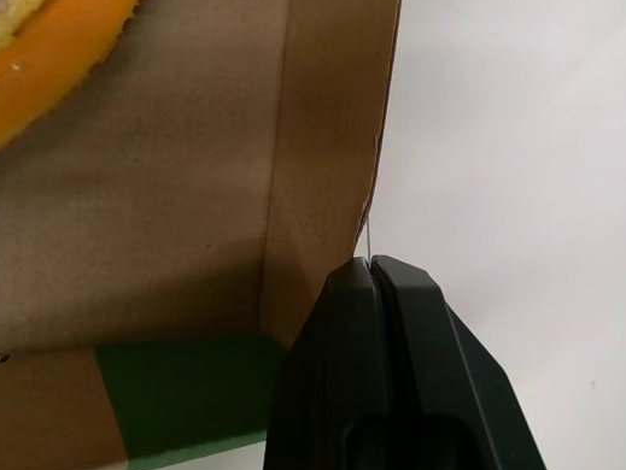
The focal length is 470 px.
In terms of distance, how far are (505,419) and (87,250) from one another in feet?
0.314

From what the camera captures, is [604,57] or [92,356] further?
[604,57]

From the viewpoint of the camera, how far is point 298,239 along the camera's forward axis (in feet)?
0.397

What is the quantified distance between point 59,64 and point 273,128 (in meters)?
0.053

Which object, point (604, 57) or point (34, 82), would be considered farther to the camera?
point (604, 57)

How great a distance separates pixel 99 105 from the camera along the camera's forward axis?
0.351 feet

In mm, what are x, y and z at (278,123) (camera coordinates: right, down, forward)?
(-9, -30, 129)

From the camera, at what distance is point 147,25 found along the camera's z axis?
0.109 m

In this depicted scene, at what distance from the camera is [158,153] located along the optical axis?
116 mm

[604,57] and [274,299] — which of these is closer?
[274,299]

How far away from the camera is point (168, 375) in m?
0.114

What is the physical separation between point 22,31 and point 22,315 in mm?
60

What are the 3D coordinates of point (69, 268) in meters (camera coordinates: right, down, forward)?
(-0.056, 0.008, 0.111)

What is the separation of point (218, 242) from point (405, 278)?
64 millimetres

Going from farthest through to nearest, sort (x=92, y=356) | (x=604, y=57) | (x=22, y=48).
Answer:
1. (x=604, y=57)
2. (x=92, y=356)
3. (x=22, y=48)

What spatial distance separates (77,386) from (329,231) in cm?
6.5

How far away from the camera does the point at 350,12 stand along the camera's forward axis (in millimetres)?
104

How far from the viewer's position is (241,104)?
12.4 centimetres

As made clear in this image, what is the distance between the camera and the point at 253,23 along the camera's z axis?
122mm

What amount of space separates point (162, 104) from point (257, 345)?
66 mm

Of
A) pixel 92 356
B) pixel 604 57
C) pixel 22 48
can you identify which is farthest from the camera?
pixel 604 57

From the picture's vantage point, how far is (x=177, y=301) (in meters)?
0.125

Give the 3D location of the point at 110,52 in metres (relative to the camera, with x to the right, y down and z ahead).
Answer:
(-0.045, -0.040, 0.106)
